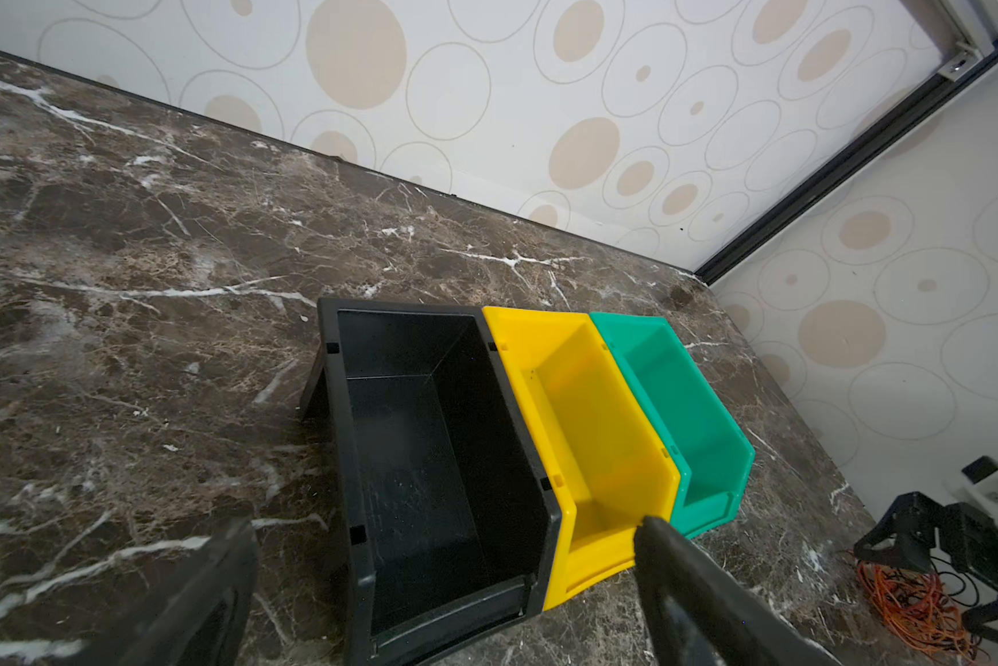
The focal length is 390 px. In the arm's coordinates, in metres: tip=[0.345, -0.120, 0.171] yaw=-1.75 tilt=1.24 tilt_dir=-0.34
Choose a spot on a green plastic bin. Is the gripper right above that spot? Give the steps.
Green plastic bin: pixel (692, 423)
Spot straight below the gripper: (305, 628)
Gap right in the image ≈ 0.325 m
Gap up in the image ≈ 0.157 m
Image right, in the arm's axes = (cos(yaw), sin(yaw)) = (cos(-1.75), sin(-1.75)) = (-0.178, -0.984)
Image up, in the arm's axes = (-sin(yaw), cos(yaw)) = (0.984, -0.178)
Move = gap right × image right + gap up × image up = 0.325 × (-0.178, -0.984) + 0.157 × (0.984, -0.178) = (0.097, -0.348) m
Goal = tip + move = (0.345, -0.120) + (0.097, -0.348) = (0.442, -0.468) m
Distance to move = √(0.097² + (-0.348)²) = 0.361 m
Lined up (within 0.02 m)? 0.361 ≥ 0.02, so no
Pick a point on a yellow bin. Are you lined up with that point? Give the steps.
Yellow bin: pixel (608, 463)
Spot straight below the gripper: (305, 628)
Gap right in the image ≈ 0.214 m
Gap up in the image ≈ 0.106 m
Image right, in the arm's axes = (cos(yaw), sin(yaw)) = (cos(-1.75), sin(-1.75)) = (-0.178, -0.984)
Image up, in the arm's axes = (-sin(yaw), cos(yaw)) = (0.984, -0.178)
Move = gap right × image right + gap up × image up = 0.214 × (-0.178, -0.984) + 0.106 × (0.984, -0.178) = (0.066, -0.229) m
Goal = tip + move = (0.345, -0.120) + (0.066, -0.229) = (0.411, -0.349) m
Distance to move = √(0.066² + (-0.229)²) = 0.238 m
Lined up (within 0.02 m)? 0.238 ≥ 0.02, so no
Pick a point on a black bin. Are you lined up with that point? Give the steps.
Black bin: pixel (451, 514)
Spot straight below the gripper: (305, 628)
Gap right in the image ≈ 0.084 m
Gap up in the image ≈ 0.062 m
Image right, in the arm's axes = (cos(yaw), sin(yaw)) = (cos(-1.75), sin(-1.75)) = (-0.178, -0.984)
Image up, in the arm's axes = (-sin(yaw), cos(yaw)) = (0.984, -0.178)
Move = gap right × image right + gap up × image up = 0.084 × (-0.178, -0.984) + 0.062 × (0.984, -0.178) = (0.046, -0.094) m
Goal = tip + move = (0.345, -0.120) + (0.046, -0.094) = (0.391, -0.214) m
Distance to move = √(0.046² + (-0.094)²) = 0.105 m
Lined up (within 0.02 m)? 0.105 ≥ 0.02, so no
